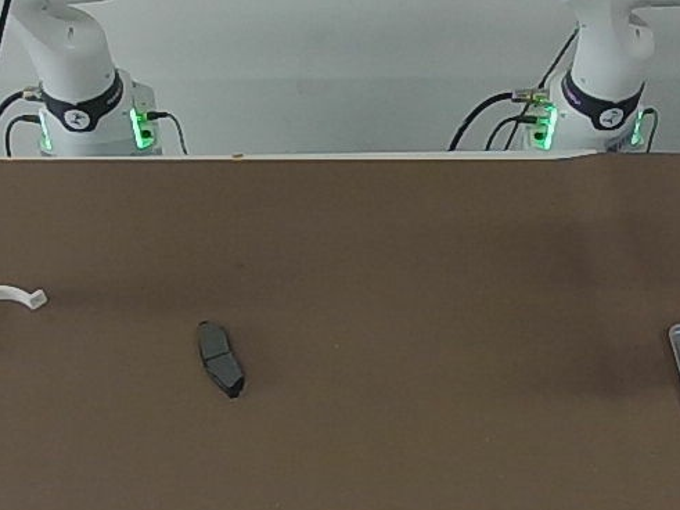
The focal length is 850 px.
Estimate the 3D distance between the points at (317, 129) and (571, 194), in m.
0.949
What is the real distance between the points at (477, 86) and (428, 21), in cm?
21.2
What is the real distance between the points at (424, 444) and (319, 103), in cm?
118.1
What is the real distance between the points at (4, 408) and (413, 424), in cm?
47.8
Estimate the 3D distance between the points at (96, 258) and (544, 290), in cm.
59.6
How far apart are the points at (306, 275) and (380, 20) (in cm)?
88.0
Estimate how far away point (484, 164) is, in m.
1.251
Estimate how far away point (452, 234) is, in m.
1.167
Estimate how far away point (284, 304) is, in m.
1.093
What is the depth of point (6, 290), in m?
1.079
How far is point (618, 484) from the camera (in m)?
0.952
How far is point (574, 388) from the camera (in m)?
1.025
